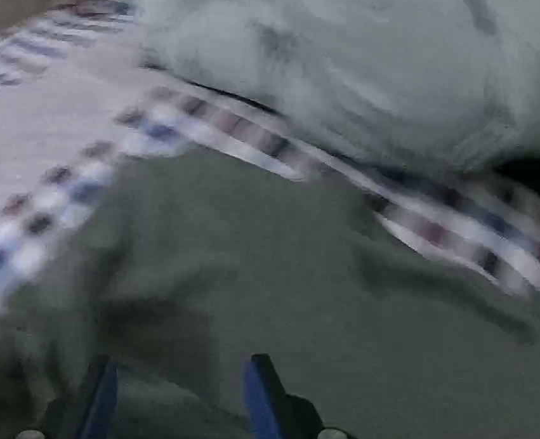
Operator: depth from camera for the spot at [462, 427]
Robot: 7.3 in
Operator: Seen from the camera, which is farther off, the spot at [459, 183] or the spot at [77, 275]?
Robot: the spot at [459, 183]
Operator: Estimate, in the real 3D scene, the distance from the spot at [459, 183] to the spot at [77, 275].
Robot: 12.7 in
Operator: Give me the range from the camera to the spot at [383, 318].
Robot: 9.1 in
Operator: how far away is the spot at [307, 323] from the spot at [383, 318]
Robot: 1.9 in
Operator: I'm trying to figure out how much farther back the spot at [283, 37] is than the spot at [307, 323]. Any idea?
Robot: 2.5 in
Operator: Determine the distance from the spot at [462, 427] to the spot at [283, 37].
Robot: 11.7 in
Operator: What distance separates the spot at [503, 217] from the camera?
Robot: 11.9 in
